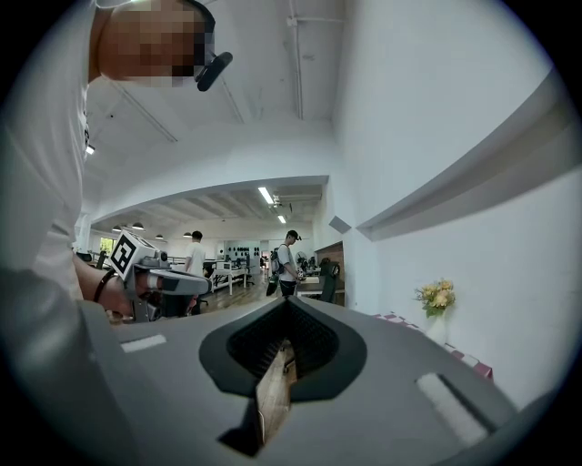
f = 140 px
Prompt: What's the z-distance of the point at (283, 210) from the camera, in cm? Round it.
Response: 476 cm

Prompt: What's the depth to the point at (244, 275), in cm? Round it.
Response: 503 cm

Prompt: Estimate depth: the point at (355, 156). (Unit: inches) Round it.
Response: 44 in

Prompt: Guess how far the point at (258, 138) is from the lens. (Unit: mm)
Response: 1739 mm

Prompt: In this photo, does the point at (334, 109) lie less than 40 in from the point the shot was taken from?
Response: no

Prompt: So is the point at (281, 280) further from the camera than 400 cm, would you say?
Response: no

